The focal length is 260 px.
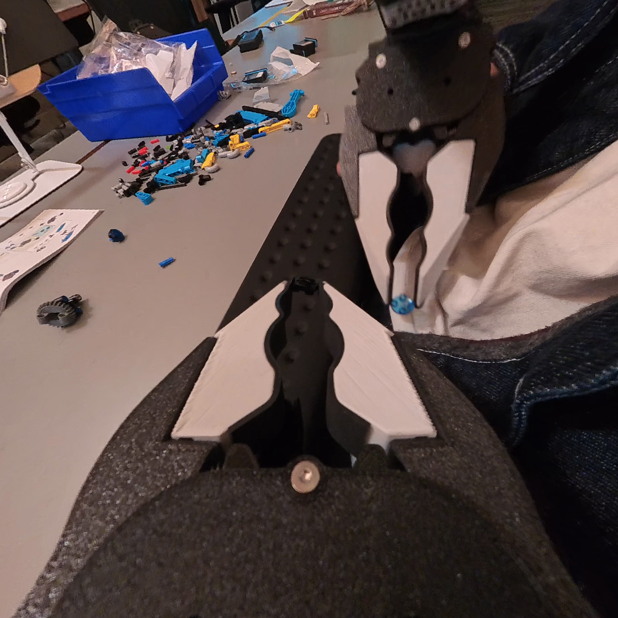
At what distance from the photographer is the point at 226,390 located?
0.242 feet

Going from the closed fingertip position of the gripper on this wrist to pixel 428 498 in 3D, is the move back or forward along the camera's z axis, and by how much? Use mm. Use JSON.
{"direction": "back", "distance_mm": 104}

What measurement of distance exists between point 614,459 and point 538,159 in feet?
0.65

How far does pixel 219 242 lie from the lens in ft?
0.97

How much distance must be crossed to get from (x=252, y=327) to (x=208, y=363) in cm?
2.2

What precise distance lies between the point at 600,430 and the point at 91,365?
333mm

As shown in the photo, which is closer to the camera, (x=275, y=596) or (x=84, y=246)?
(x=275, y=596)

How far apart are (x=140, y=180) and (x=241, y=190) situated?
0.20m

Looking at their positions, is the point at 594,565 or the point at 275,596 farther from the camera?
the point at 594,565

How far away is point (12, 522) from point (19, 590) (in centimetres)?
4.2

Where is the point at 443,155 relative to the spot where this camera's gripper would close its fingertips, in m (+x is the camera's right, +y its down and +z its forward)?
(0.080, -0.077, 0.002)

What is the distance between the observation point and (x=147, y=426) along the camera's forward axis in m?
0.06

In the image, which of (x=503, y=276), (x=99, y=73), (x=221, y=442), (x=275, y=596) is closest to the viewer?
(x=275, y=596)

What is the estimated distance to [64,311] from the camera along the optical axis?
0.26 meters

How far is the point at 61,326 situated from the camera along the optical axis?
26.2cm

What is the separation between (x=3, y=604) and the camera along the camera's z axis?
0.489ft

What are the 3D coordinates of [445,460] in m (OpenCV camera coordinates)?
(0.031, 0.034, 0.058)

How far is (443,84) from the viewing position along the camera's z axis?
147 mm

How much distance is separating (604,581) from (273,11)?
5.636 ft

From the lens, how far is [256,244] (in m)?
0.28

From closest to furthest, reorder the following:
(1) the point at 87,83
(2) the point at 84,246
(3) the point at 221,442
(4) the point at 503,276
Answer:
1. (3) the point at 221,442
2. (4) the point at 503,276
3. (2) the point at 84,246
4. (1) the point at 87,83

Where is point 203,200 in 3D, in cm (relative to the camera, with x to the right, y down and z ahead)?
(-14.4, -14.9, 35.5)

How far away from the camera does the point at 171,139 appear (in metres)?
0.49

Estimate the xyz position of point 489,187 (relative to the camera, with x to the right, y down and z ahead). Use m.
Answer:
(0.160, -0.108, 0.229)

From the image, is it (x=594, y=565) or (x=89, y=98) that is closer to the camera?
(x=594, y=565)

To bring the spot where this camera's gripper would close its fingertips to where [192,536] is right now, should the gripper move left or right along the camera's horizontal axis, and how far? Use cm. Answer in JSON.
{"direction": "left", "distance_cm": 2.0}

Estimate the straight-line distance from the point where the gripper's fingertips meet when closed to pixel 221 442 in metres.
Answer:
0.10
